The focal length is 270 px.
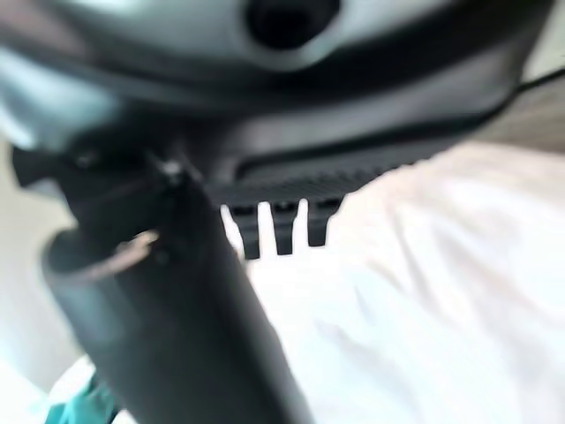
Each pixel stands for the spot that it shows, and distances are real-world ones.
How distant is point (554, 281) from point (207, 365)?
0.255 meters

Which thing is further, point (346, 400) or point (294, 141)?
point (346, 400)

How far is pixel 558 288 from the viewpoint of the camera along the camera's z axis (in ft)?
0.641

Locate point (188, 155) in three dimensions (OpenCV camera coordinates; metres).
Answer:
(-0.022, -0.015, 0.063)

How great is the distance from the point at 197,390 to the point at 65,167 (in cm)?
7.0

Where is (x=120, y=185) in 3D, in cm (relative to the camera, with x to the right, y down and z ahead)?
(-3.8, -0.8, 6.3)

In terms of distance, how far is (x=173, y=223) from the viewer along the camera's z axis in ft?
0.215

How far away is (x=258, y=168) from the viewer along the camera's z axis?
0.219 ft

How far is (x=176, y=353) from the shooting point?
0.228ft

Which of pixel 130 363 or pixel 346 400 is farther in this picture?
pixel 346 400

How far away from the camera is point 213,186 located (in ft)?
0.233

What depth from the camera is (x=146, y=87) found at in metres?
0.051

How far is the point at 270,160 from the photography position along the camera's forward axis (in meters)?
0.066

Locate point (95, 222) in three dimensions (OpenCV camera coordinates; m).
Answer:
(-0.045, 0.000, 0.064)

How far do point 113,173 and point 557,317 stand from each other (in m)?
0.293

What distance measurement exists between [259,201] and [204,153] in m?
0.026

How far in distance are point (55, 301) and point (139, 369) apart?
2.8cm

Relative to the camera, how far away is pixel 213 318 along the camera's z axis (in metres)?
0.071

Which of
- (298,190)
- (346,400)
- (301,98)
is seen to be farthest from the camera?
(346,400)

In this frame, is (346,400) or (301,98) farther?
(346,400)

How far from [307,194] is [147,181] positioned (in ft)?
0.152

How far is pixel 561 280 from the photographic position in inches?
7.65

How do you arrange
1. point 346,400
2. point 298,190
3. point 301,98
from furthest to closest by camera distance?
1. point 346,400
2. point 298,190
3. point 301,98
